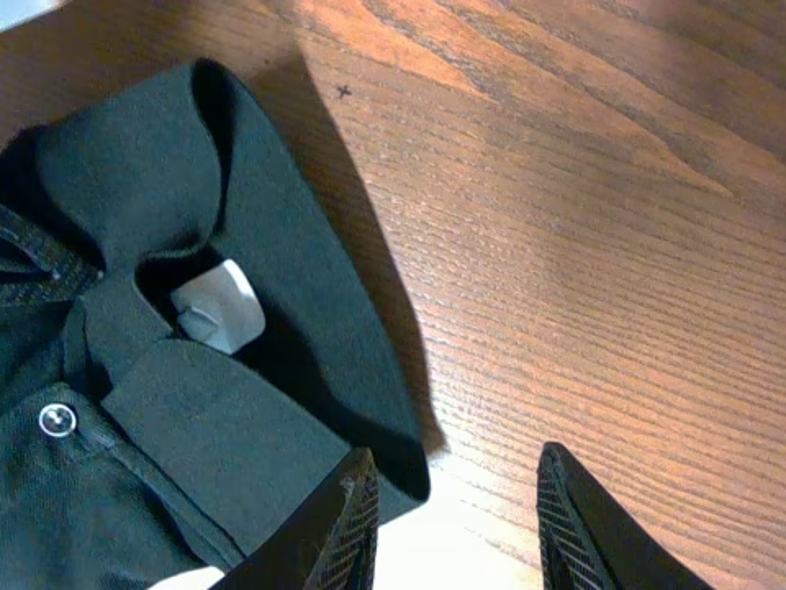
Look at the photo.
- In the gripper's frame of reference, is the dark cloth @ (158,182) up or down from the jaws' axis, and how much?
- Up by 3.0 centimeters
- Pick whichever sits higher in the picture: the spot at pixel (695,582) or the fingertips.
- The fingertips
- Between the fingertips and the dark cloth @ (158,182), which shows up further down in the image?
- The fingertips
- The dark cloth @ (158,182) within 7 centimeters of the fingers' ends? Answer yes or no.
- No
